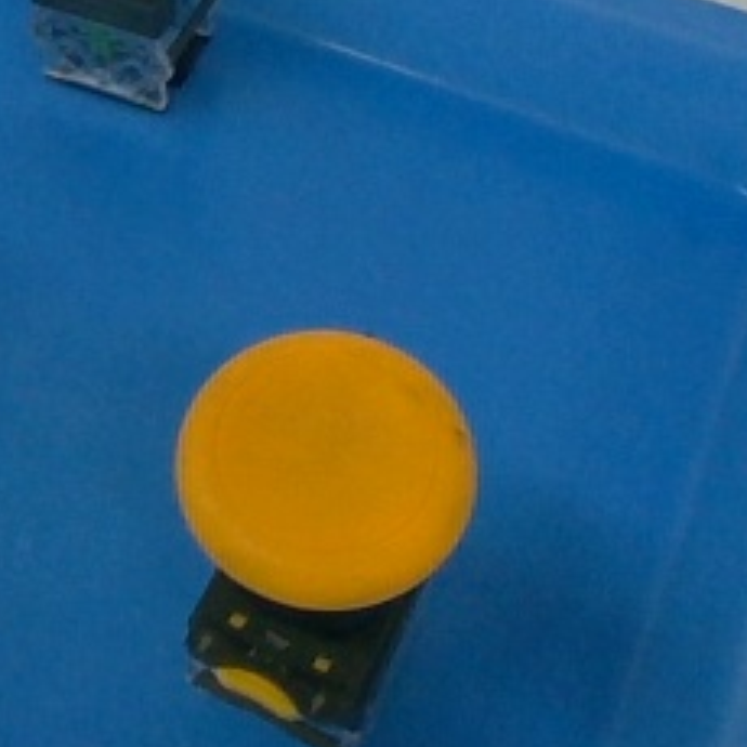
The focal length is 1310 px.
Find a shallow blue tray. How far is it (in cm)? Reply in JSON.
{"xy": [618, 199], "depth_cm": 28.2}
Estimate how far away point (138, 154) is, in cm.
29.6
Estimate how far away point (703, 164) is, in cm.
28.1
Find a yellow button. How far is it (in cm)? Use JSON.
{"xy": [323, 453], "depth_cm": 16.4}
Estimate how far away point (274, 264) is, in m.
0.276
